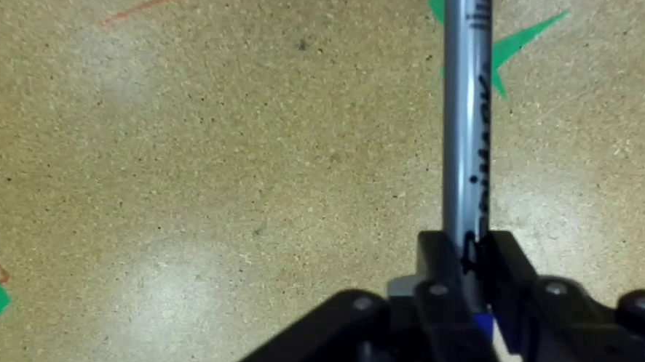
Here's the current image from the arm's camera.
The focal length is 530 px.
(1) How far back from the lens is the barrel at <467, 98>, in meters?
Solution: approx. 0.155 m
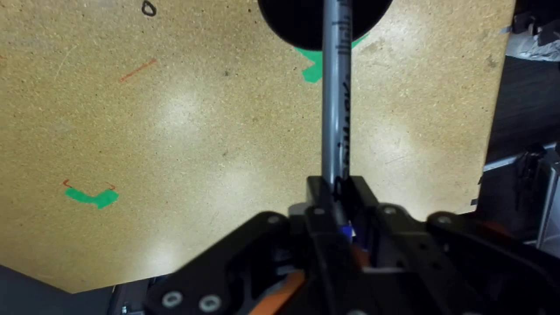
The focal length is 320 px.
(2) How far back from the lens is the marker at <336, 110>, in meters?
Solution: approx. 0.158 m
